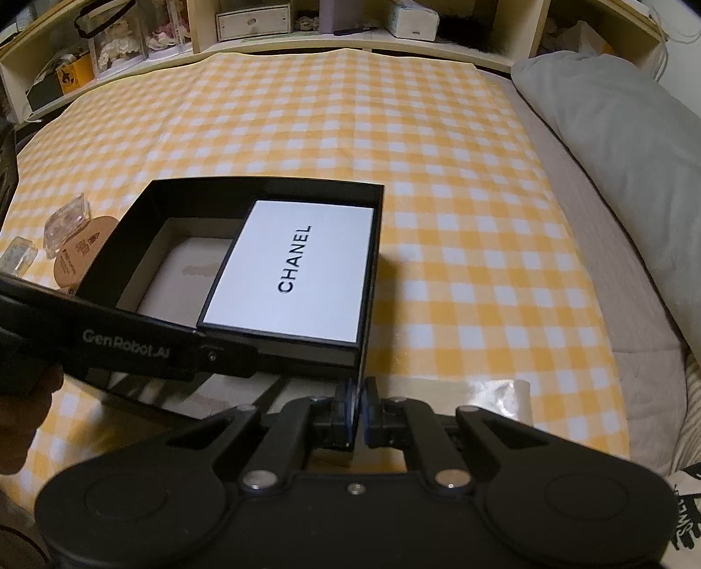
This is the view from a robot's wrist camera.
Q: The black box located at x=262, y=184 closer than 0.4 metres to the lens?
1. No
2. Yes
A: 2.
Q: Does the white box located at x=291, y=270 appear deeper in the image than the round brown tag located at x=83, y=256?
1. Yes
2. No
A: 2.
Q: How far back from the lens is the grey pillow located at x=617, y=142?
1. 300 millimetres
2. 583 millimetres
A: 1.
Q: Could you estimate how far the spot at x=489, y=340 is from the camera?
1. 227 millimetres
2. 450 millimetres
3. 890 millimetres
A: 1.
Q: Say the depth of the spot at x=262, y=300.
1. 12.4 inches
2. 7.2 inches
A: 2.
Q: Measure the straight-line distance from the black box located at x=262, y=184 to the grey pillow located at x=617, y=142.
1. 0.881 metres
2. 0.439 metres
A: 2.
